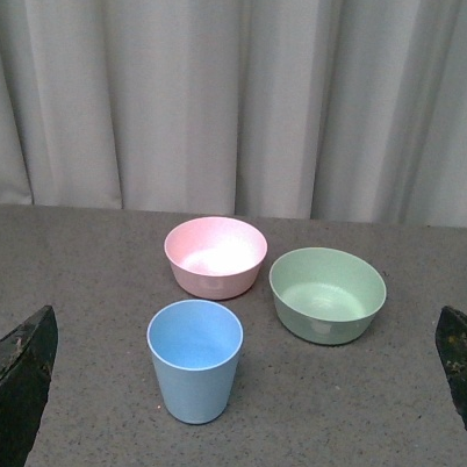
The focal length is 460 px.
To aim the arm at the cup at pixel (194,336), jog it 13 millimetres to the left and 232 millimetres down.
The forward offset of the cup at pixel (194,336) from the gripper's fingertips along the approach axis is 228 millimetres.
